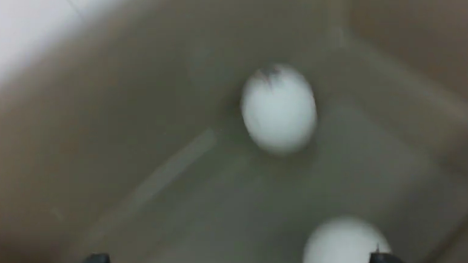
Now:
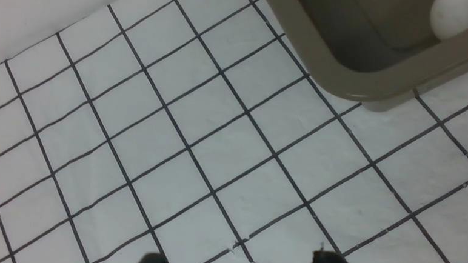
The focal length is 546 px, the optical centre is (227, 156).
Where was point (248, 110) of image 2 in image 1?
out of view
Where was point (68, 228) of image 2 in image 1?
out of view
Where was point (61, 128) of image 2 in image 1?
out of view
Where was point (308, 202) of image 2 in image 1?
out of view
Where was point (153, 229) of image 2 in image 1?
out of view
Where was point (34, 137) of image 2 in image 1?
out of view
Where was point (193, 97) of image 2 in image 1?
out of view
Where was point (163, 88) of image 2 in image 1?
out of view
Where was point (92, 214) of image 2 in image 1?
out of view
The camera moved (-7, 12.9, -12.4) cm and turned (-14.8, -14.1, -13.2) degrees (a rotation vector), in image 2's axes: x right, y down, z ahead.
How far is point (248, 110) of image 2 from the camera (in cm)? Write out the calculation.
Same point in image 1: out of view, so can't triangulate
Estimated depth ≈ 37.8 cm
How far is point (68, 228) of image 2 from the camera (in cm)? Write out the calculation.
Same point in image 1: out of view, so can't triangulate
Estimated depth ≈ 37.7 cm
